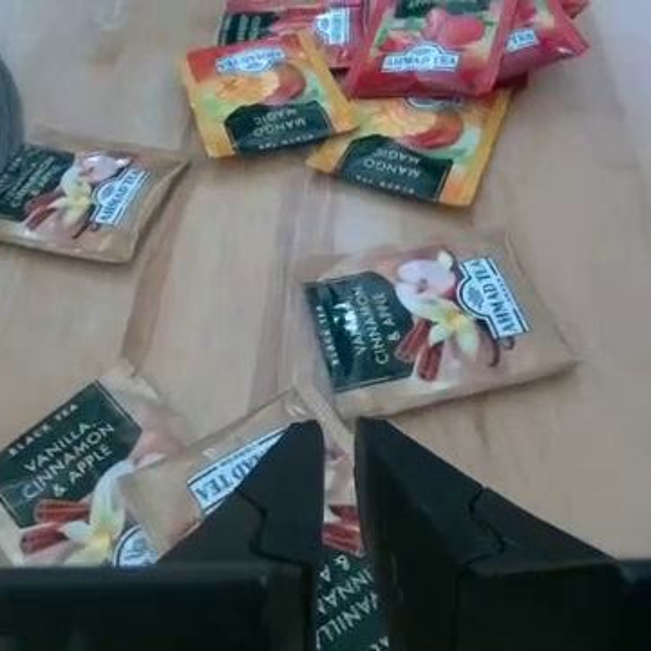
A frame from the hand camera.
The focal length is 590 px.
If the image were flipped top to bottom before planning, on which side, right or left, would the vanilla-cinnamon-apple tea packet at (x=42, y=490) appear? left
From the camera's view, which side of the vanilla-cinnamon-apple tea packet at (x=42, y=490) faces away from the red sachet at (x=431, y=47), right or left, so a sideways reach there won't hit the red sachet at (x=431, y=47)? left
Of left or right, which half of the picture lacks the red sachet at (x=431, y=47)? left
Would the red sachet at (x=431, y=47) take up more of the picture if it were relocated to the vanilla-cinnamon-apple tea packet at (x=42, y=490)'s position? yes
